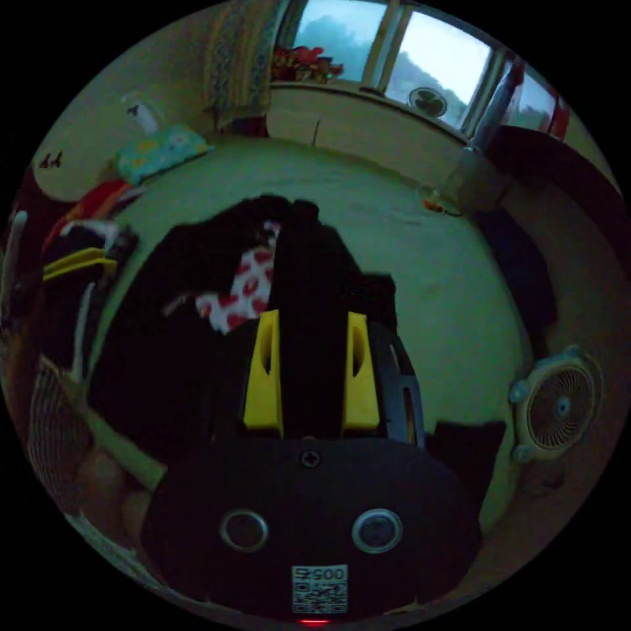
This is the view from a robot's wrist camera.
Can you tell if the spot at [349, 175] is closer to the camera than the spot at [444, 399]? No.
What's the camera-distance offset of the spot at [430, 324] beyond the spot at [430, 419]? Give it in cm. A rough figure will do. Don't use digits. Twelve centimetres.
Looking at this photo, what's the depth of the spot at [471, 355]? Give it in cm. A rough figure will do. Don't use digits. Forty-three centimetres.
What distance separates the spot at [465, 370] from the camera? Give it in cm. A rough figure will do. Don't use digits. Forty centimetres.
